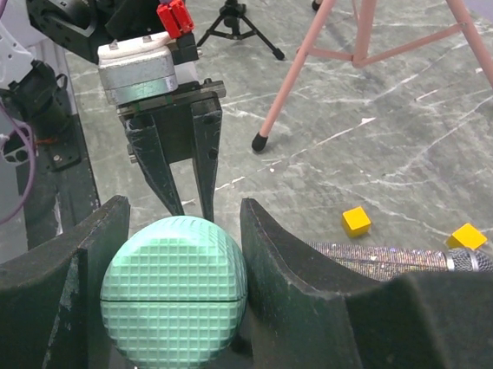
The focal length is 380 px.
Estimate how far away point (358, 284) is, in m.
0.068
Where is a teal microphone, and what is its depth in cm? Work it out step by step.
Position in the image: (173, 291)
Opposite edges: (101, 292), (246, 292)
Size in pixels = 246 - 101 = 145 px
True size ~ 3.9 cm
Depth = focal length * true size / size in pixels = 380 * 3.9 / 145 = 10.2 cm
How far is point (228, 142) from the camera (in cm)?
59.3
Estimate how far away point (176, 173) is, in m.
0.580
